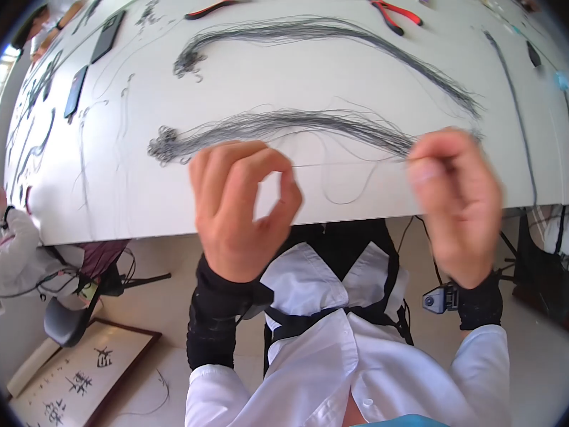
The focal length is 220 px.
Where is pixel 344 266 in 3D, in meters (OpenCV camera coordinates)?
(0.121, 0.107, 0.420)

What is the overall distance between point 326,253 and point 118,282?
0.862 m

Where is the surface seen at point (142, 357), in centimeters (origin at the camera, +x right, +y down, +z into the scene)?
(-86.3, 84.7, 88.1)

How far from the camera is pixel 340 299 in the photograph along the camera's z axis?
1.209 ft

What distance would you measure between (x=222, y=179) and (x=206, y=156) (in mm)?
22

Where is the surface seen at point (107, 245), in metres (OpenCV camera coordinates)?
(-0.703, 0.113, 0.647)

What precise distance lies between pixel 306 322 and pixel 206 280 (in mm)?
261

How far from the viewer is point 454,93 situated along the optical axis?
220 mm

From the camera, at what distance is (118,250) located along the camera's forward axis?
26.80 inches

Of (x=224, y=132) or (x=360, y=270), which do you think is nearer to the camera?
(x=224, y=132)

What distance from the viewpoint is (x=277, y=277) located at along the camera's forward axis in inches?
17.34

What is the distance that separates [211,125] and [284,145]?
0.098 metres

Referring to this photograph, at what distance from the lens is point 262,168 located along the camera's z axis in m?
0.133

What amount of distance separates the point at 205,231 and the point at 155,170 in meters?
0.194

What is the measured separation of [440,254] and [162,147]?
33.1cm

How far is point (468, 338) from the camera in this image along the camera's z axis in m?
0.192

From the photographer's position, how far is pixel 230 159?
0.431 feet

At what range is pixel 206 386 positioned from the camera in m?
0.209

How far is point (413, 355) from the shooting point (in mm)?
230
